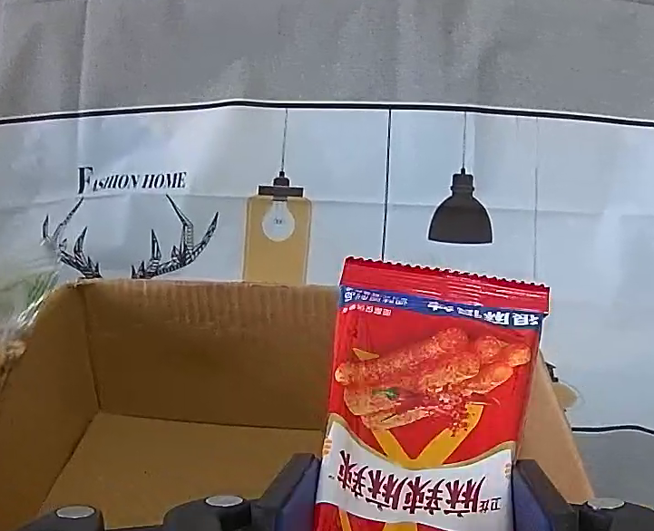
Estimate how far from the lens the red spicy-strip snack packet at pixel [423, 430] is. I need it in centimeters. Return JSON. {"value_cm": 14}
How far away from the viewer does the point at [437, 305] sit (centimeters)? Return JSON. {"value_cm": 17}
how far away is the point at [556, 530] from the camera in this shot
I need it in centimeters. Return JSON. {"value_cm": 10}
Give me the depth of the point at [550, 46]. I need it in centimeters. Return JSON. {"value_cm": 60}
Is the distance from the camera to the point at [186, 236] greater than the distance to the point at [273, 320]? Return JSON. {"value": true}
